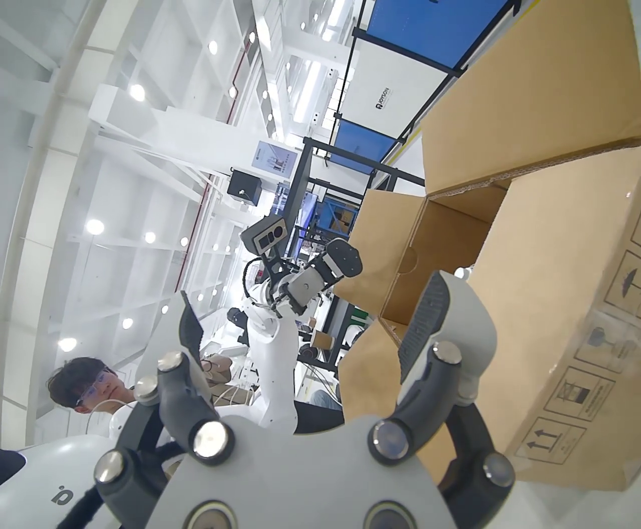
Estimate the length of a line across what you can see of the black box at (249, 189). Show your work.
True span ~ 45.9 cm
Edges: (230, 182), (260, 193)
Span in the image = sqrt((260 - 230)**2 + (193 - 182)**2) = 32 px
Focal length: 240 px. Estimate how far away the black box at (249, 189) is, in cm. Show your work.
Distance from the camera = focal length * true span / span in the image = 240 * 45.9 / 32 = 344.2 cm
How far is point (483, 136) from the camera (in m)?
0.239
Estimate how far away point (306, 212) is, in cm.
342.3
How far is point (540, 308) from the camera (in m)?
0.152
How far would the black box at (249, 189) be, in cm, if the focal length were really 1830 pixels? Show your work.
Distance from the camera = focal length * true span / span in the image = 1830 * 45.9 / 32 = 2624.9 cm
